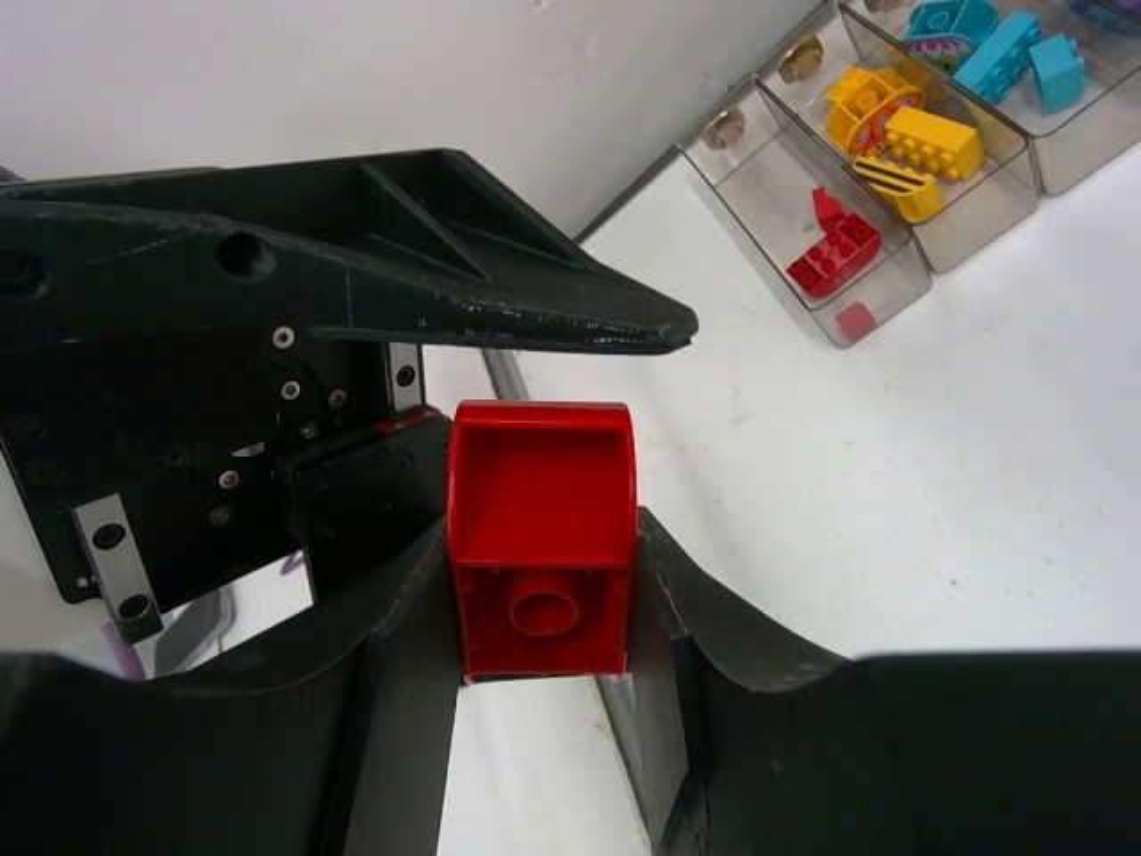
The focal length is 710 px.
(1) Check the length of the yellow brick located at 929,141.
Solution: 2.7 inches
